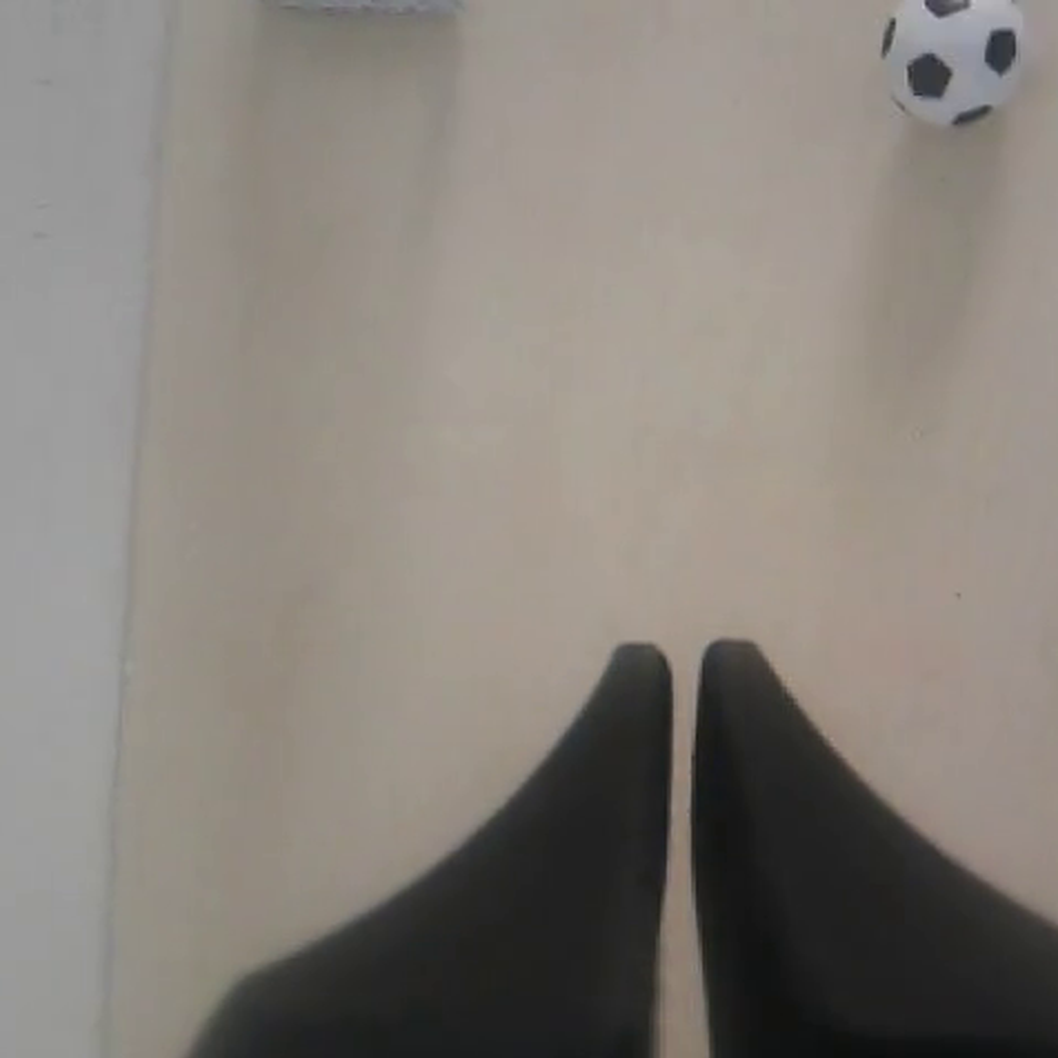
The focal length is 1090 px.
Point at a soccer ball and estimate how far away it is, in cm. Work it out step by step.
Pixel: (952, 58)
Edge pixels: (883, 63), (1023, 63)
Size in pixels = 1023 - 883 = 140 px
Real size: about 3.3 cm
Depth = focal length * real size / size in pixels = 1090 * 3.3 / 140 = 25.7 cm
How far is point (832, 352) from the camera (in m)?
0.31
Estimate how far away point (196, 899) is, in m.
0.47
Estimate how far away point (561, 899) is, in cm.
6.7
